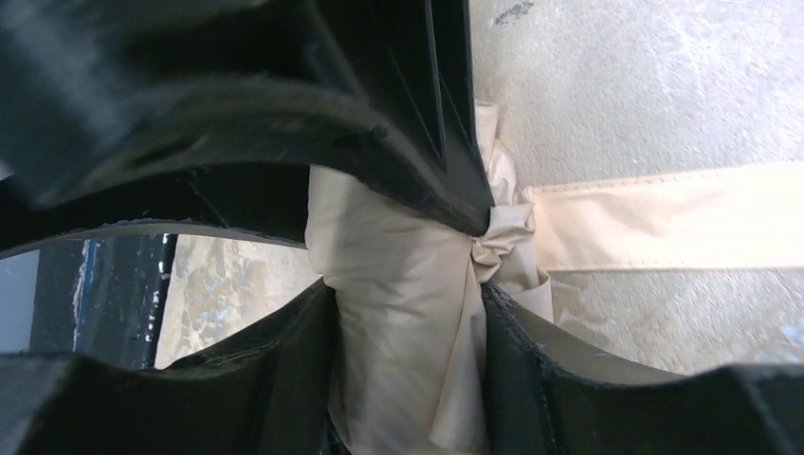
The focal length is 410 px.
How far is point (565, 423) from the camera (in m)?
0.060
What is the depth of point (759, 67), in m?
0.114
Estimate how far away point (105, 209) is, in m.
0.092
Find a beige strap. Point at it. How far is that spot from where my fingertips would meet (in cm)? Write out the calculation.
Where the fingertips would meet: at (404, 306), depth: about 14.8 cm
Beige strap: at (707, 218), depth: about 12.2 cm
Ahead = object depth - fingertip depth = 12.2 - 14.8 = -2.6 cm
Right of the fingertips: about 9.1 cm
Down from the fingertips: about -3.1 cm
Distance = sqrt(ahead^2 + right^2 + down^2) = sqrt((-2.6)^2 + 9.1^2 + (-3.1)^2) = 10.0 cm
